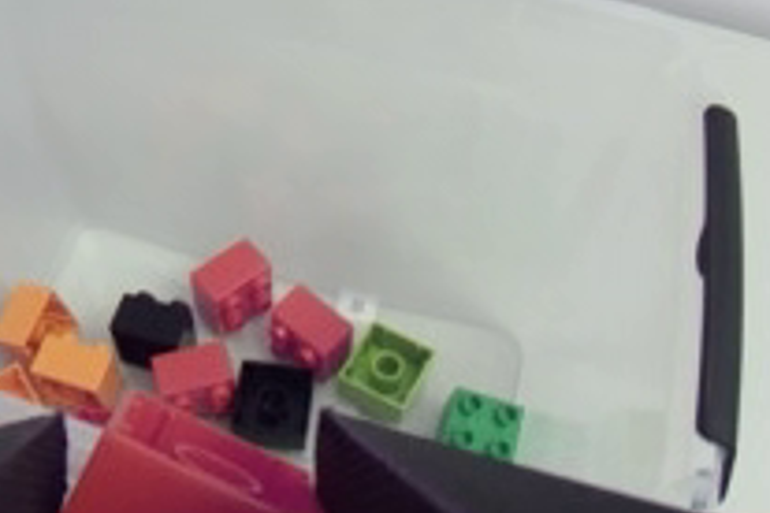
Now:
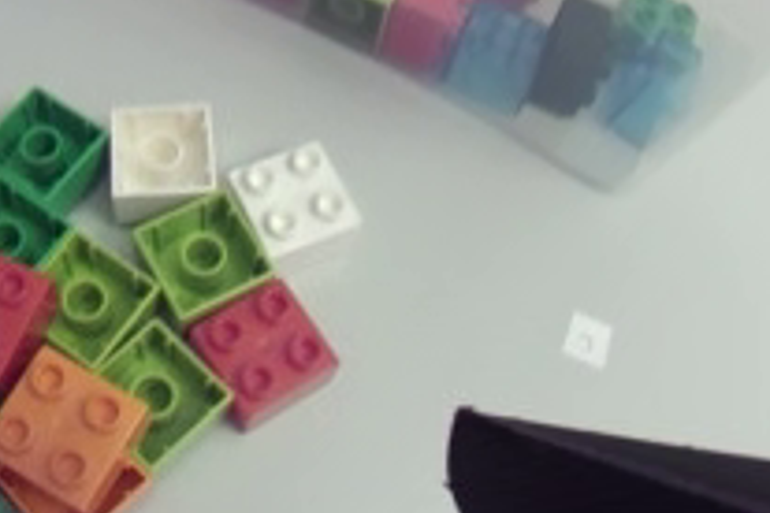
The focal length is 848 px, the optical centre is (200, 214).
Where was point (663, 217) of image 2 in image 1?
out of view
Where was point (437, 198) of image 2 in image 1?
out of view
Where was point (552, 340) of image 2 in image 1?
out of view
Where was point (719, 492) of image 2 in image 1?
on the gripper
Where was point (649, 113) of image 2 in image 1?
out of view
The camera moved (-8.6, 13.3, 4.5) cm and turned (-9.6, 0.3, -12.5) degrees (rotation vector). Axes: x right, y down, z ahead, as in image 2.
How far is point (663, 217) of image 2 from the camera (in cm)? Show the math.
In image 1: out of view, so can't triangulate
Estimated depth ≈ 27.8 cm
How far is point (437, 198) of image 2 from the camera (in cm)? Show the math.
In image 1: out of view, so can't triangulate
Estimated depth ≈ 28.1 cm
